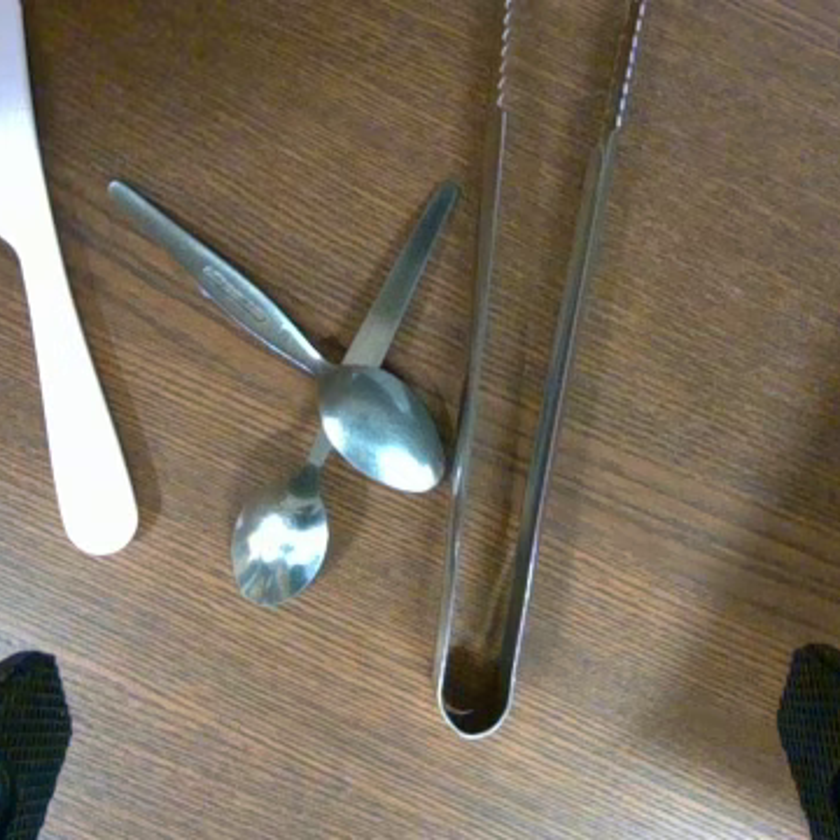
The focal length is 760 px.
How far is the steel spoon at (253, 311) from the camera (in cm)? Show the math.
Actual span ≈ 13.3 cm
Endpoints: (113, 185), (439, 479)
Span in the image = sqrt((439 - 113)^2 + (479 - 185)^2) = 439 px
Distance from the camera = focal length * actual span / span in the image = 760 * 13.3 / 439 = 23.0 cm
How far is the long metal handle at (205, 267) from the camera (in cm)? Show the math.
Actual span ≈ 8.6 cm
Endpoints: (113, 180), (319, 373)
Span in the image = sqrt((319 - 113)^2 + (373 - 180)^2) = 282 px
Distance from the camera = focal length * actual span / span in the image = 760 * 8.6 / 282 = 23.2 cm
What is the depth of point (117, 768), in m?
0.226
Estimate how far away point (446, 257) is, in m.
0.233
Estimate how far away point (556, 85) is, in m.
0.236
